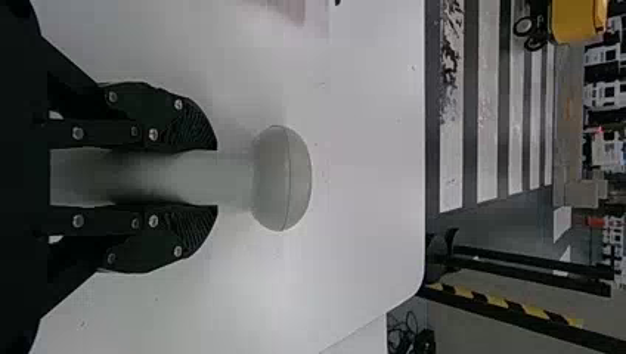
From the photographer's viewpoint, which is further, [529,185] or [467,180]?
[529,185]

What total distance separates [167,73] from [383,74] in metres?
0.257

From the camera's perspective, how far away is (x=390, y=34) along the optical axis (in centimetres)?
39.7

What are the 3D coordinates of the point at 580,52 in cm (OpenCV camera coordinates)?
(525.2, -246.9, 635.2)

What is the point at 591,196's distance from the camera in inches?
196.49

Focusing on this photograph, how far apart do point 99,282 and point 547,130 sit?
569.8cm

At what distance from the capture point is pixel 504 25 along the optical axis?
3148mm

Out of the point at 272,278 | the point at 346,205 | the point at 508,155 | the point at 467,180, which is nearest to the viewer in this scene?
the point at 272,278

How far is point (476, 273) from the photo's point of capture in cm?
217.7

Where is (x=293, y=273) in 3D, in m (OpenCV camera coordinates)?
(-0.023, 0.091, 0.296)

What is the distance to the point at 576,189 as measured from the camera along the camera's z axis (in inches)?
201.04

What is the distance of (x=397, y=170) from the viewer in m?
0.415

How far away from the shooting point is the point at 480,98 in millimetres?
2730

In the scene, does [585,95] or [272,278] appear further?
[585,95]

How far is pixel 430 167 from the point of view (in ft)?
6.902

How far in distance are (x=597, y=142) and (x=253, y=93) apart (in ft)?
28.896

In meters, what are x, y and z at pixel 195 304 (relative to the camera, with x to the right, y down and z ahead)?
(-0.089, 0.094, 0.231)

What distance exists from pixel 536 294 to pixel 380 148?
6.837 ft

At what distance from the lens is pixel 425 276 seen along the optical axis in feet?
6.716

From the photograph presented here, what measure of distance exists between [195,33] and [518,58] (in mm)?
4216

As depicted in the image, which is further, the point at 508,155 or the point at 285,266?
the point at 508,155

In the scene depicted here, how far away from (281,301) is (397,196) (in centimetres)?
20.7

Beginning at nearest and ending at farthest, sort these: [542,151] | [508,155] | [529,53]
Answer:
[508,155], [529,53], [542,151]
